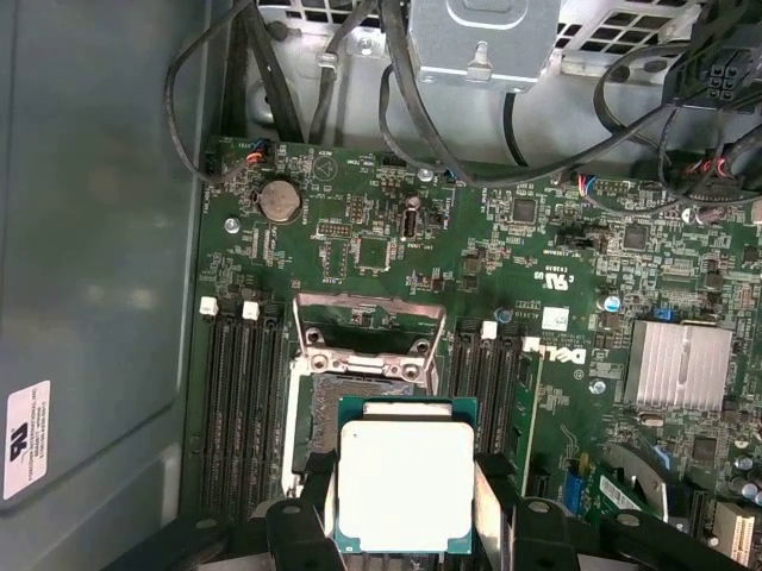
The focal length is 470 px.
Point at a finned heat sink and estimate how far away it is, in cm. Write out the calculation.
Location: (678, 362)
Opposite edges: (629, 364), (726, 372)
Size in pixels = sqrt((726 - 629)**2 + (372 - 364)**2) = 97 px
Real size ~ 4.7 cm
Depth = focal length * real size / size in pixels = 470 * 4.7 / 97 = 22.8 cm
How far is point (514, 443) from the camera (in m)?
0.233
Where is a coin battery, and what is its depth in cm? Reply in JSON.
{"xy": [280, 201], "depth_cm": 23.5}
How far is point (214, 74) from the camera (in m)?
0.239
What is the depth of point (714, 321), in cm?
24.3
